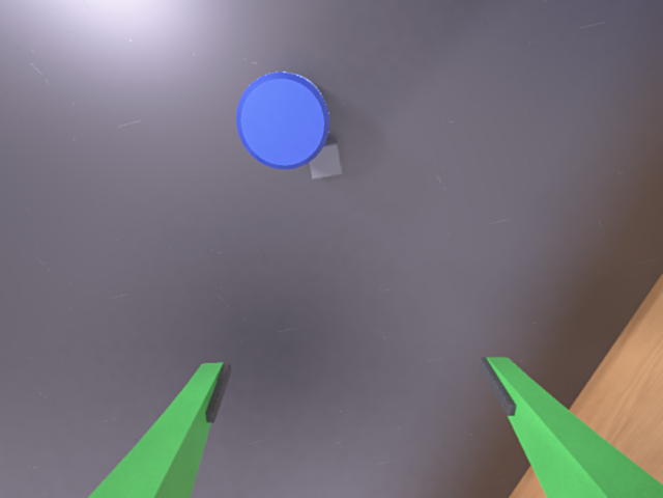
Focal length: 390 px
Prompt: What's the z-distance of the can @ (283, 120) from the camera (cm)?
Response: 27.0 cm

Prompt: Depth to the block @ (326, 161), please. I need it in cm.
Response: 37.4 cm

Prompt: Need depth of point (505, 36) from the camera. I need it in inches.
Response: 14.4 in

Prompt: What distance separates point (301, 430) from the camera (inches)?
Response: 22.0 in

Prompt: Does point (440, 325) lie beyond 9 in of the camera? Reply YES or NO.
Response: YES

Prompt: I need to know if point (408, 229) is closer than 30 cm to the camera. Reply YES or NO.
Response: NO

